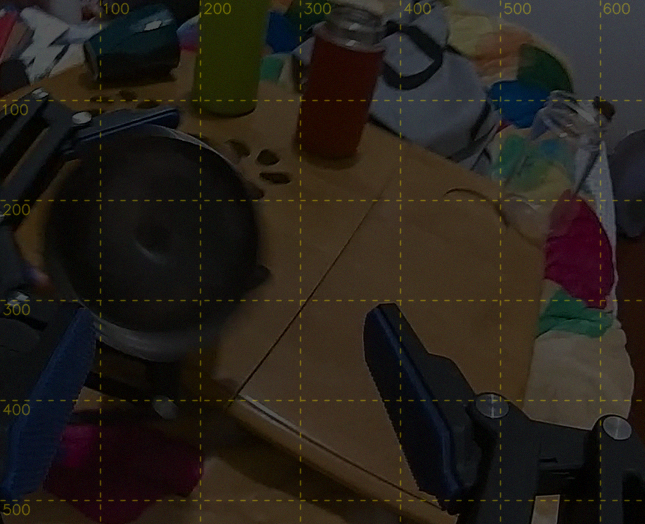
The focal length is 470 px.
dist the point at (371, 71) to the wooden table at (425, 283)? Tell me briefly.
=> Around 0.17 m.
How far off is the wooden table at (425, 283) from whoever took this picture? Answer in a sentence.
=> Its depth is about 0.33 m.
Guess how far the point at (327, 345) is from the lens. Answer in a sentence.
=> It's roughly 0.28 m from the lens.
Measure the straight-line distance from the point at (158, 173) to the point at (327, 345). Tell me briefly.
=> Just about 0.15 m.
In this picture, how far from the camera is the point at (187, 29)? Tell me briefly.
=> Roughly 0.74 m.
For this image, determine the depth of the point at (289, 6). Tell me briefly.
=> Maybe 0.85 m.
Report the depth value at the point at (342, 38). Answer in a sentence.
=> It's about 0.34 m away.
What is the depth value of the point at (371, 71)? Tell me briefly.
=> Maybe 0.35 m.
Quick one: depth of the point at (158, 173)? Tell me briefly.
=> Looks like 0.17 m.
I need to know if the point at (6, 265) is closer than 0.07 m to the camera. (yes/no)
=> no
